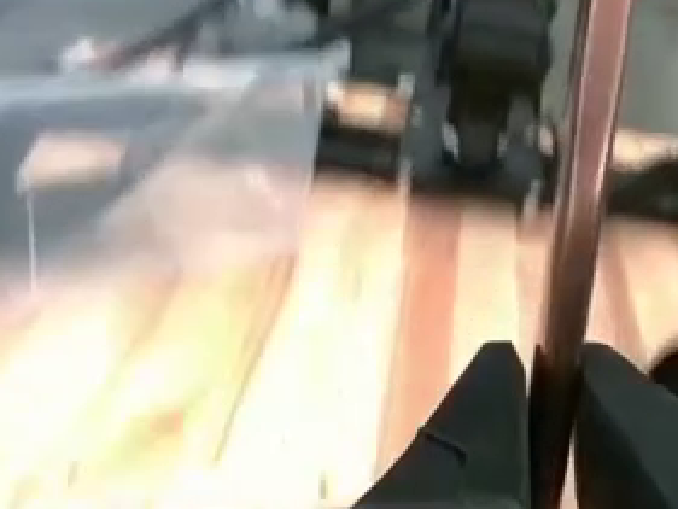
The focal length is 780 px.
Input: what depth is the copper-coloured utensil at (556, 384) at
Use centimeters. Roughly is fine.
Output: 9 centimeters.
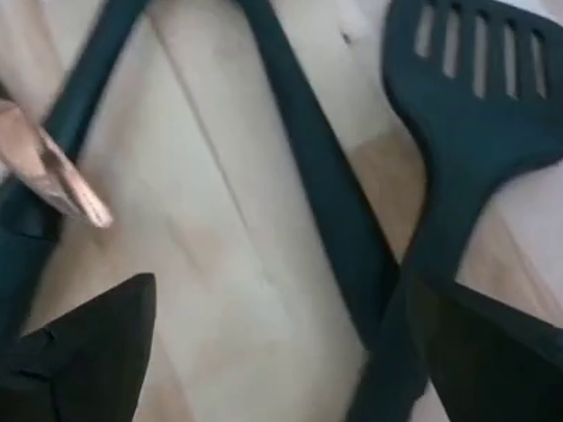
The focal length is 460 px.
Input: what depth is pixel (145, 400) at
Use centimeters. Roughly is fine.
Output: 15 centimeters.
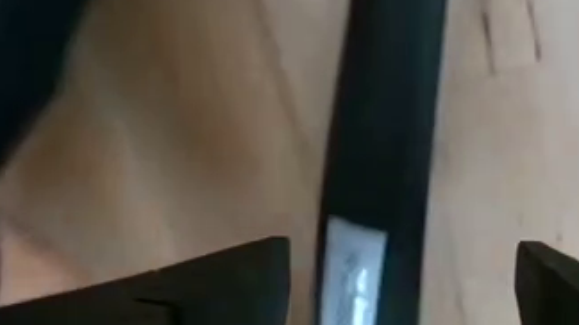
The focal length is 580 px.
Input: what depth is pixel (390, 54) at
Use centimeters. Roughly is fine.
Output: 10 centimeters.
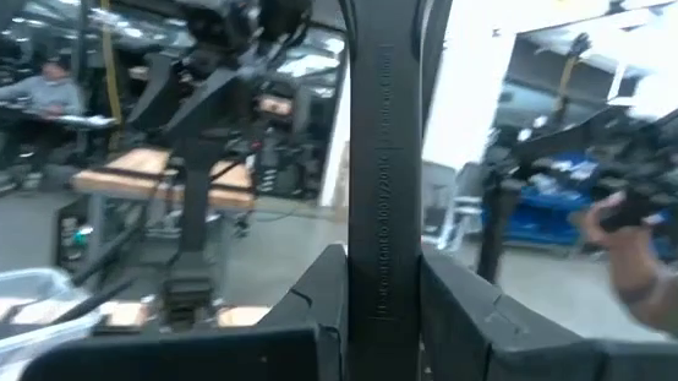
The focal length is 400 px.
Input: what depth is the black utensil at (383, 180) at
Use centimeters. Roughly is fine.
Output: 9 centimeters.
